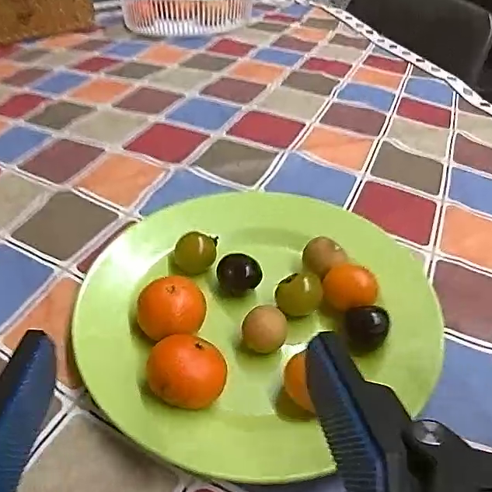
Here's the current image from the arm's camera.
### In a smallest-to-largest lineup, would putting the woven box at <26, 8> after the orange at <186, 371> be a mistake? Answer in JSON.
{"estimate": "no"}

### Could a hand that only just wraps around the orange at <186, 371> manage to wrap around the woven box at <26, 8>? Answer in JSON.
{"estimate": "no"}

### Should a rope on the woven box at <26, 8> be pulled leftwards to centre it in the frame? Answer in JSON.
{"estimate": "no"}

